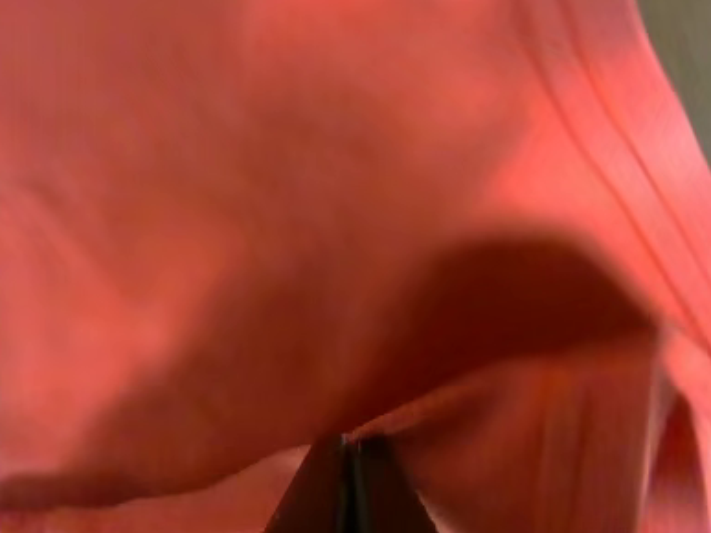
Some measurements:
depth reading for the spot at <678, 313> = 11.1 cm
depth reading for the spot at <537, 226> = 11.0 cm
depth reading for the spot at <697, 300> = 11.0 cm
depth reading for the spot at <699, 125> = 10.3 cm
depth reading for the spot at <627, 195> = 10.6 cm
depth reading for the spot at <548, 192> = 10.8 cm
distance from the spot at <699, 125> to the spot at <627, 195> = 1.7 cm
